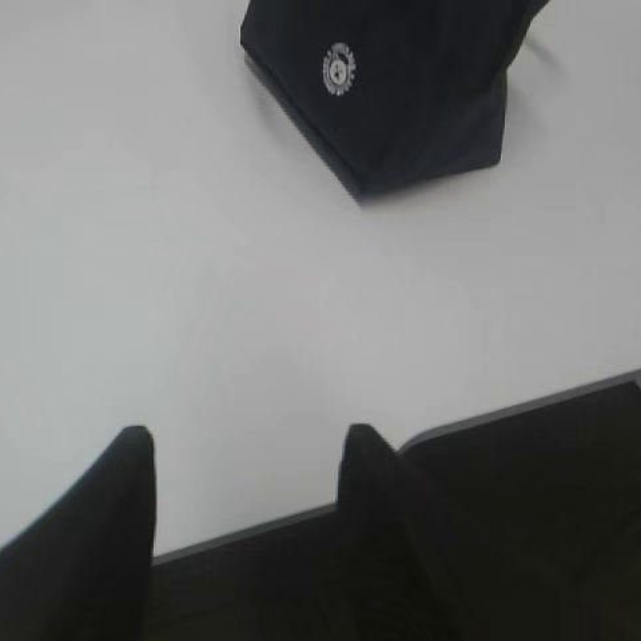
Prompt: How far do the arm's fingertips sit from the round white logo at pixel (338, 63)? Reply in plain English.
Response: The gap between the jaw tips and the round white logo at pixel (338, 63) is about 39.1 cm.

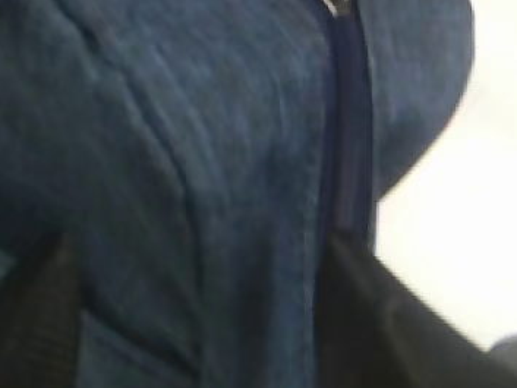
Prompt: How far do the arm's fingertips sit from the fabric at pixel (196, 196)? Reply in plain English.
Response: The gap between the jaw tips and the fabric at pixel (196, 196) is about 3.2 cm.

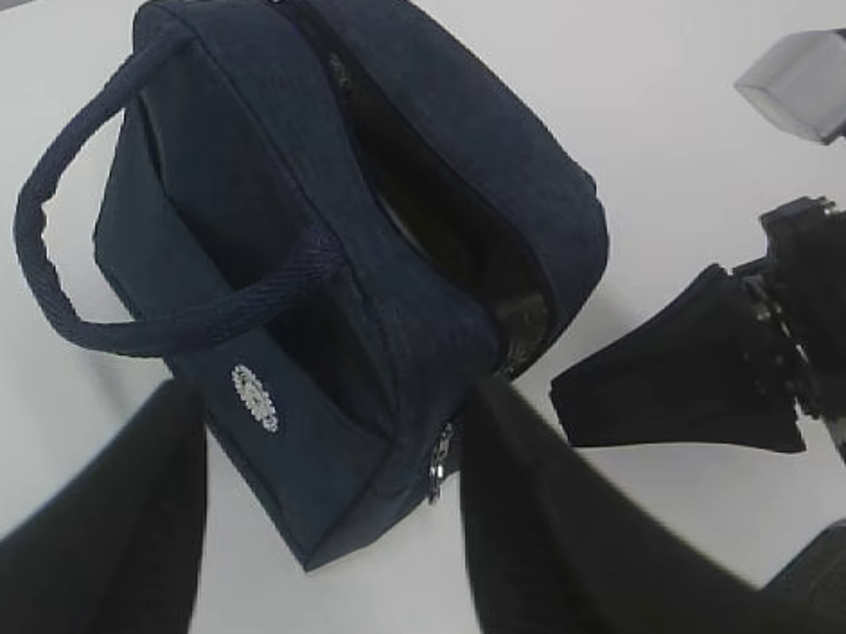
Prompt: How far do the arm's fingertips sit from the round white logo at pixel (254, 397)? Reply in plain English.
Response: The gap between the jaw tips and the round white logo at pixel (254, 397) is about 23.3 cm.

